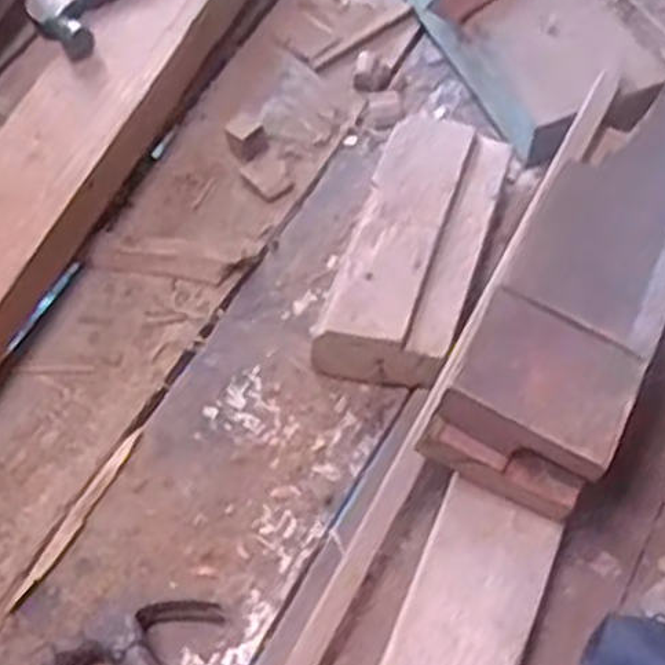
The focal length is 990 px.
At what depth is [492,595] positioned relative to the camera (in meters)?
0.657

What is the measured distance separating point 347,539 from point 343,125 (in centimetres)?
42.6

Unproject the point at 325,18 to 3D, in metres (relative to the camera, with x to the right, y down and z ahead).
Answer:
(-0.007, -0.314, 1.041)

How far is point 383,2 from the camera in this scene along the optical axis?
1.039 meters

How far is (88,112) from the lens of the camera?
34.28 inches

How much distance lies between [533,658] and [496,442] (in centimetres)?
15.9

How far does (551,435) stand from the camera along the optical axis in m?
0.629

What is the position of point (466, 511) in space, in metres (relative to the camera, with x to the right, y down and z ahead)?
(0.094, 0.126, 0.691)

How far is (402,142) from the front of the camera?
86.0cm

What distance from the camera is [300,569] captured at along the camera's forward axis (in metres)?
0.713

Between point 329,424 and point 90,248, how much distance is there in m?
0.261

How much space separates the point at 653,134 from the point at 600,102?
15.0cm

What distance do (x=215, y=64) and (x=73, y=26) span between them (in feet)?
0.446

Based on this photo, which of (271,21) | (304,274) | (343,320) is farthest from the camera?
(271,21)

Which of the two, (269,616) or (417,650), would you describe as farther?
(269,616)

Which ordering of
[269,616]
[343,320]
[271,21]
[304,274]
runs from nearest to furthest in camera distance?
1. [269,616]
2. [343,320]
3. [304,274]
4. [271,21]

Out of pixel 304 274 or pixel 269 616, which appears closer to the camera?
pixel 269 616

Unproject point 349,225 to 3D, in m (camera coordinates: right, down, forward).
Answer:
(0.014, -0.093, 0.883)

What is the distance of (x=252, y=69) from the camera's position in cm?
99.5

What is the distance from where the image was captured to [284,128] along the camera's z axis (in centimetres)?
96.1

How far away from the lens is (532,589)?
0.662m

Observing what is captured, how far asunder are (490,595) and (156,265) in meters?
0.402

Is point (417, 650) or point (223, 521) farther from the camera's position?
point (223, 521)
